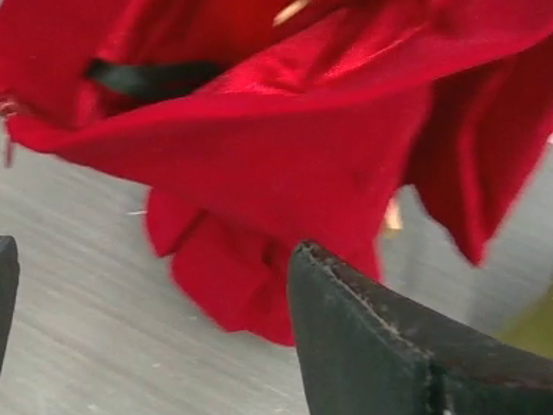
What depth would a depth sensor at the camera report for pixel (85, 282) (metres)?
0.536 m

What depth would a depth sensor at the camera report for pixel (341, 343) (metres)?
0.110 m

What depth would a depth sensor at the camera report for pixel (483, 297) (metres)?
0.644 m

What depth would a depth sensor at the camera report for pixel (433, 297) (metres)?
0.628 m

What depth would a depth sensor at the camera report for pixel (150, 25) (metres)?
0.195 m

